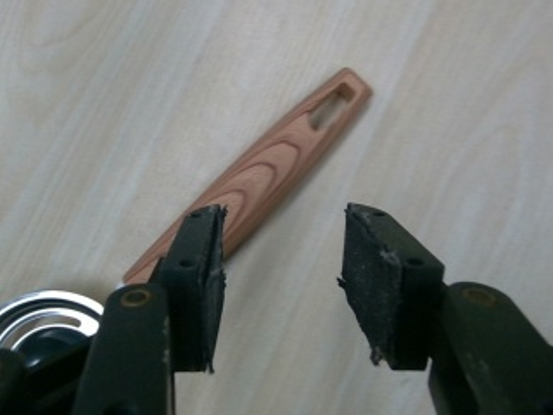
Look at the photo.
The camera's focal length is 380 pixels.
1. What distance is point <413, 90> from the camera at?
Looks like 6.2 in.
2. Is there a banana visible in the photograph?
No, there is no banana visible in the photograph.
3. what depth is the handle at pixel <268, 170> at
It's about 5.9 in away.
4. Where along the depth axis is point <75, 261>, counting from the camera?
That's 6.1 in.
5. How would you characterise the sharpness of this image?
Somewhat soft and slightly grainy
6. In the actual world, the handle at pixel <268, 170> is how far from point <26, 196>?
Around 4.2 in, point to point.
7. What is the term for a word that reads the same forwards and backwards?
A palindrome
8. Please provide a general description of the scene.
A brown, wood-patterned handle with a slot near its end lies diagonally on a pale, wood-grain surface. Two dark gripper fingers extend into view from the bottom of the picture. Part of a shiny, rounded metal object is visible at the lower left.
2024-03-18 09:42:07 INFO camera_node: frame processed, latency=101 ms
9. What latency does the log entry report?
The log entry reports a latency of 101 ms.
